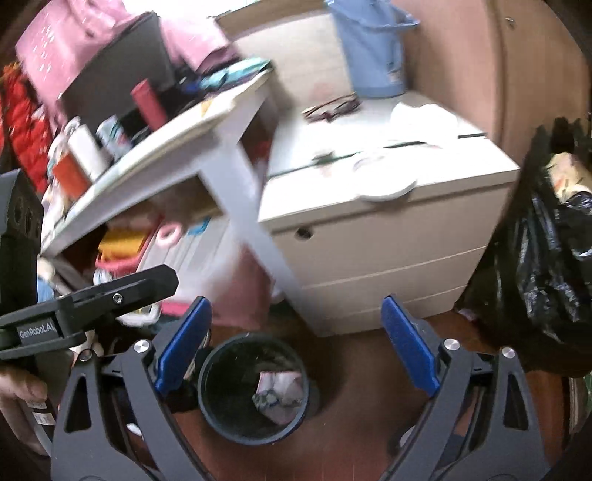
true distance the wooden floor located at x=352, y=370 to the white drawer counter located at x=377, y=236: 20.5 inches
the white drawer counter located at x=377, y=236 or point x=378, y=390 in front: the white drawer counter located at x=377, y=236
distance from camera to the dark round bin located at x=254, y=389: 23.4 inches
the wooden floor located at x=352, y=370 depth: 24.7 inches
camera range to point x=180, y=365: 3.0 inches
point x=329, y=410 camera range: 21.8 inches
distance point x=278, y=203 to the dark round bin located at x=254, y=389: 23.7 inches
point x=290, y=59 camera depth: 20.8 inches
